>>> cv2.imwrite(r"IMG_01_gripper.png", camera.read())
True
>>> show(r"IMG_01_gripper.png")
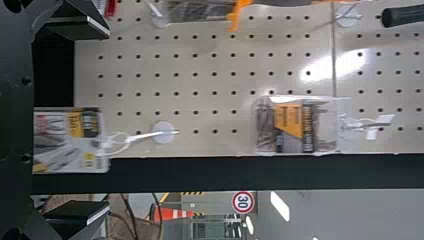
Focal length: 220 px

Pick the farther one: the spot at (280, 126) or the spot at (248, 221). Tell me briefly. That would be the spot at (248, 221).
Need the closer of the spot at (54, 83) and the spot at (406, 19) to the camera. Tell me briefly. The spot at (406, 19) is in front.
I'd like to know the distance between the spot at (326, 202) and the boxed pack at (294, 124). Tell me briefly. Estimated: 3306 mm.
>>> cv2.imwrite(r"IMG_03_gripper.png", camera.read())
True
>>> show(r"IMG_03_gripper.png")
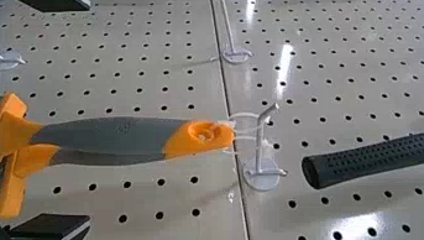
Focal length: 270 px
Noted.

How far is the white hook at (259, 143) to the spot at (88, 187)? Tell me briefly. Just about 151 mm.
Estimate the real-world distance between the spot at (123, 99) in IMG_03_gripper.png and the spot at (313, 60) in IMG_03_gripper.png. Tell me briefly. About 245 mm, straight-line.
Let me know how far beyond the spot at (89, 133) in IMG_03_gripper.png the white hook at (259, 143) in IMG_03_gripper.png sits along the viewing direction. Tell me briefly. 40 mm more distance.
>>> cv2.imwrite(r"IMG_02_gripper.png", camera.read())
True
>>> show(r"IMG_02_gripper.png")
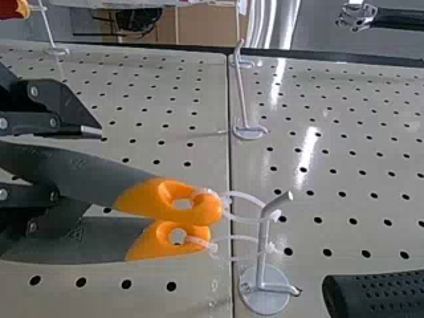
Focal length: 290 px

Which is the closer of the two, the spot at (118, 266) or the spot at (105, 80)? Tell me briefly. The spot at (118, 266) is nearer.
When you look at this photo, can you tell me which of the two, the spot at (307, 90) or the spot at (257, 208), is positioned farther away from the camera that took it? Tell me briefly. The spot at (307, 90), it's more distant.
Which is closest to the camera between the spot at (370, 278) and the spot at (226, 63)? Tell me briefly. The spot at (370, 278), it seems.
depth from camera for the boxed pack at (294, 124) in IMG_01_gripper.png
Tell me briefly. Its depth is about 237 mm.
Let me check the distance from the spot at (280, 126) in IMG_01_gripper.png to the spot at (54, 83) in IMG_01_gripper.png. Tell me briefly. About 353 mm, straight-line.
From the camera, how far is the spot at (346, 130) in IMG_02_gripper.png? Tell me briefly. Depth: 326 mm.
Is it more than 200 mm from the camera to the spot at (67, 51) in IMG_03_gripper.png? Yes
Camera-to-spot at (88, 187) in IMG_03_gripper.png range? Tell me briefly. I'd estimate 236 mm.
